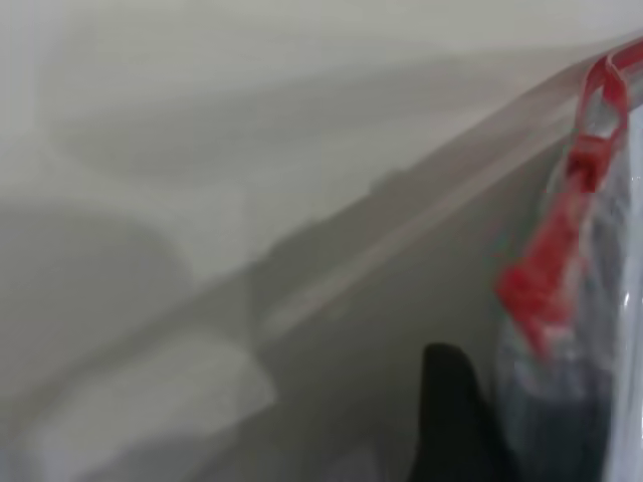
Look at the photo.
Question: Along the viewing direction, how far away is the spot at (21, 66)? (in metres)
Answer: 0.107 metres

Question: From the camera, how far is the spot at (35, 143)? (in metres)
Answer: 0.107 metres

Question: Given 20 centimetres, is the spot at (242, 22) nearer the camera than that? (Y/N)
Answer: Y

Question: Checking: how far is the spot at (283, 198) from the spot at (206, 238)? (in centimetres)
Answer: 2.2 centimetres

